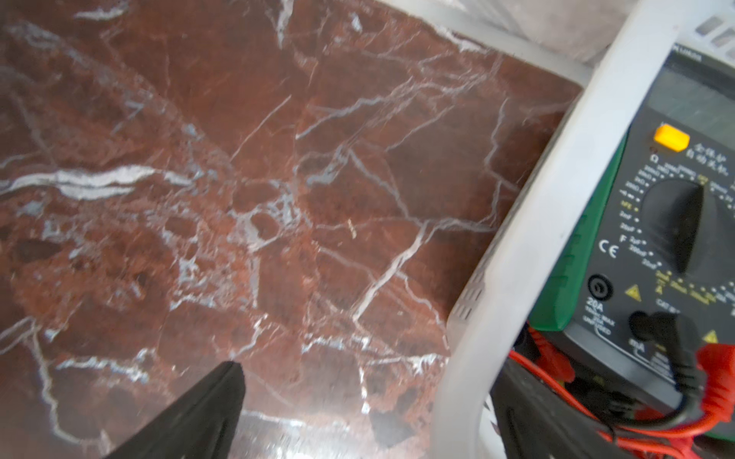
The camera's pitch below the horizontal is 84 degrees.
